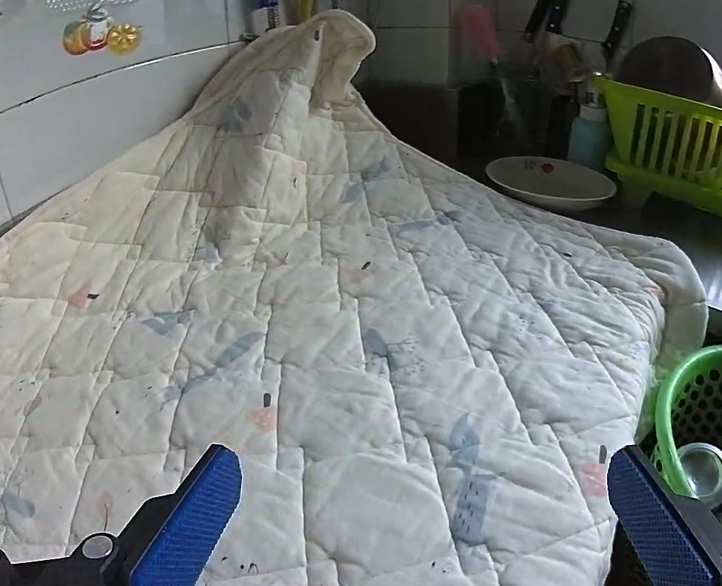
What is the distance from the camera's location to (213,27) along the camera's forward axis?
495 millimetres

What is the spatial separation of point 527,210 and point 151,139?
0.44 m

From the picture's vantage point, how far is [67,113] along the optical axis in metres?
0.38

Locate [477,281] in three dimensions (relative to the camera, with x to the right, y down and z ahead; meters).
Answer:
(0.104, -0.011, 0.401)

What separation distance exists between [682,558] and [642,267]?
1.384ft

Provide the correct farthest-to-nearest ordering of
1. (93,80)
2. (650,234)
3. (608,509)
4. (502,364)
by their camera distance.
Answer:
(650,234) → (93,80) → (502,364) → (608,509)

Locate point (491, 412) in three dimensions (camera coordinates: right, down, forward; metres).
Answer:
(0.082, 0.076, 0.275)

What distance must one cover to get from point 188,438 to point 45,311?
0.24 meters

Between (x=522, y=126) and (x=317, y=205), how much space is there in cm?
43.4

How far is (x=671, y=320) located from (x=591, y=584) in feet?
0.97

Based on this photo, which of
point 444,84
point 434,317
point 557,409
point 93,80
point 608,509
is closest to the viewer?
point 608,509

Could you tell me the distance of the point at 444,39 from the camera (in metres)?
0.68

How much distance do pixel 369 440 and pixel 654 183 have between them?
0.52 meters

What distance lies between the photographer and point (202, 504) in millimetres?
91

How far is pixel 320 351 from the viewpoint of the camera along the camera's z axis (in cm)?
33.9

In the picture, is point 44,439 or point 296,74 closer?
point 44,439

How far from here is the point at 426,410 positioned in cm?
28.1

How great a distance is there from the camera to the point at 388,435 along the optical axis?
267 mm

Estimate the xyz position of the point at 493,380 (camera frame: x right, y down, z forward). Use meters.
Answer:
(0.090, 0.060, 0.297)

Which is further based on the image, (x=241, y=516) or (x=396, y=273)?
(x=396, y=273)

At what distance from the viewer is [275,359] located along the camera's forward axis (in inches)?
13.15

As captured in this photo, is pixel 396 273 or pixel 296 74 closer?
pixel 396 273

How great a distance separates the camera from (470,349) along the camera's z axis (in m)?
0.33
